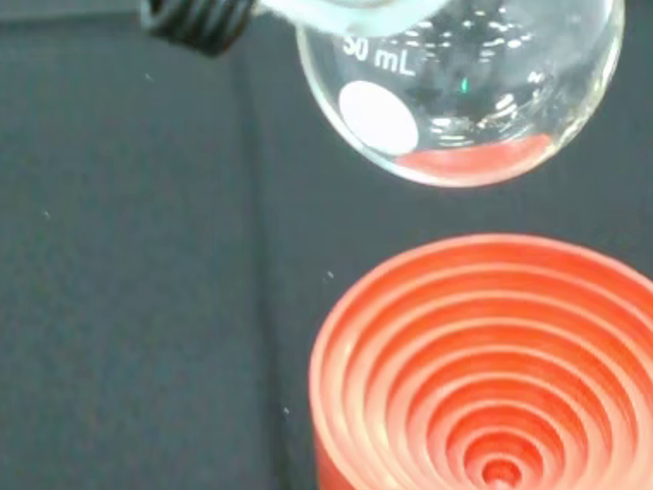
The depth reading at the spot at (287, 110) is 39.3cm.
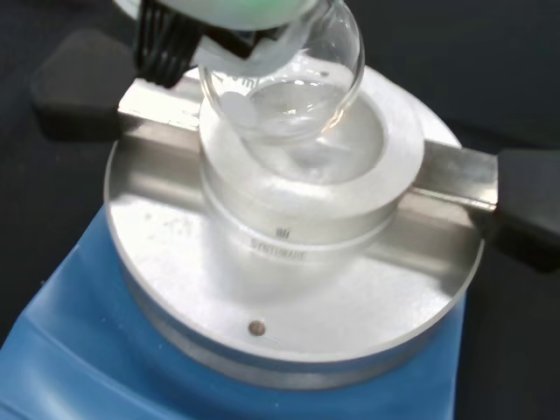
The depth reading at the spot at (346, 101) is 16.1cm.
